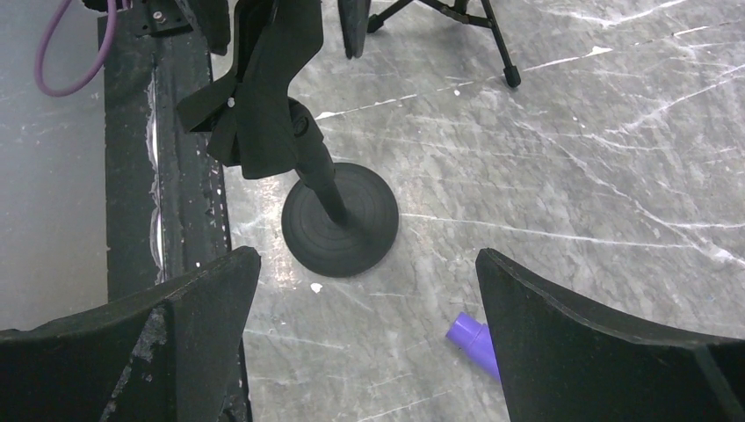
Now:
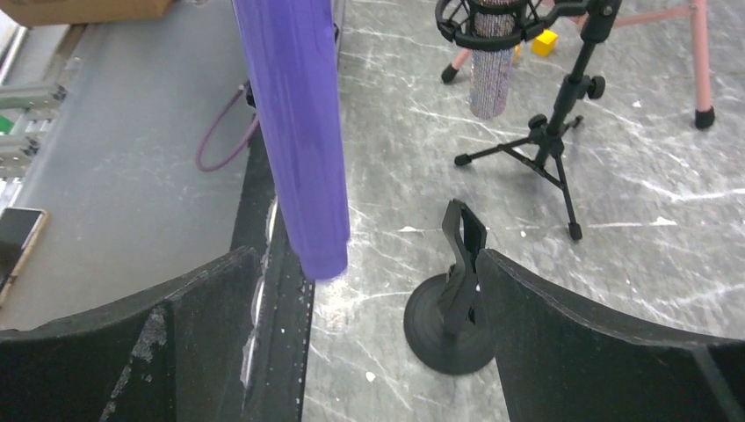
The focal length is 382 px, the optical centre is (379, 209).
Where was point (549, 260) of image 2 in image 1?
[490, 114]
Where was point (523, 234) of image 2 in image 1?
[456, 92]
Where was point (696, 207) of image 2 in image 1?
[628, 29]
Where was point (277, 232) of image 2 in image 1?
[164, 152]
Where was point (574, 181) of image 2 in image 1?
[500, 26]
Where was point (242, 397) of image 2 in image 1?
hidden
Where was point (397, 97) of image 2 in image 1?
out of view
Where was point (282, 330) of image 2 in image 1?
[197, 264]
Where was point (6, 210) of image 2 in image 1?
out of view
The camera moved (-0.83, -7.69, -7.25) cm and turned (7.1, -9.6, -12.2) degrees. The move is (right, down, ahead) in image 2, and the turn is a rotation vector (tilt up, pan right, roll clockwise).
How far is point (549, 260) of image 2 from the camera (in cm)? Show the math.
In image 1: (490, 114)
Lens distortion: small
Without the rotation = (490, 114) rotated by (-7.1, 9.6, 12.2) degrees = (574, 192)
Parallax in y = 192 - 260 = -68 px
Pixels from centre = 192 - 209 = -17 px
Depth = (focal length * move down - pixels from centre * move ahead) / parallax = (382 * (-7.69) - (-17) * (-7.25)) / (-68) = (-2937.58 - 123.25) / (-68) = -3060.83 / (-68) = 45.0 cm
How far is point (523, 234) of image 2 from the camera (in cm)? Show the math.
In image 1: (456, 92)
Lens distortion: small
Without the rotation = (456, 92) rotated by (-7.1, 9.6, 12.2) degrees = (541, 163)
Parallax in y = 163 - 234 = -71 px
Pixels from centre = 163 - 209 = -46 px
Depth = (focal length * move down - pixels from centre * move ahead) / parallax = (382 * (-7.69) - (-46) * (-7.25)) / (-71) = (-2937.58 - 333.5) / (-71) = -3271.08 / (-71) = 46.1 cm
